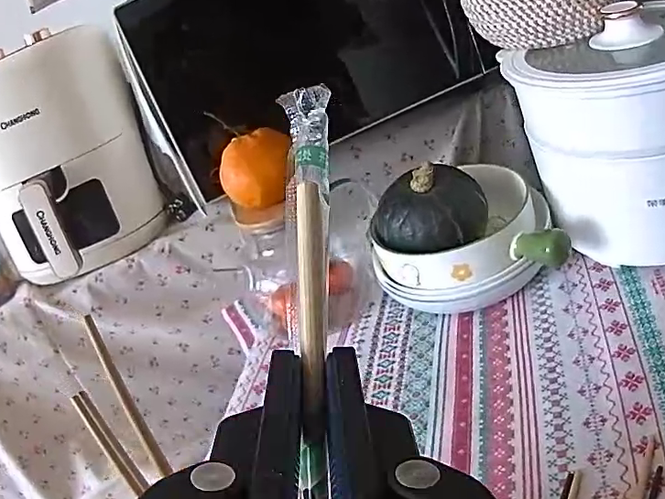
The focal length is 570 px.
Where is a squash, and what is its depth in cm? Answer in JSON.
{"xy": [437, 208], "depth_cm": 46.1}
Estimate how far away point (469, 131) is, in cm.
70.3
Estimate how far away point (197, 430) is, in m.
0.719
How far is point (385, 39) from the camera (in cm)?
62.1
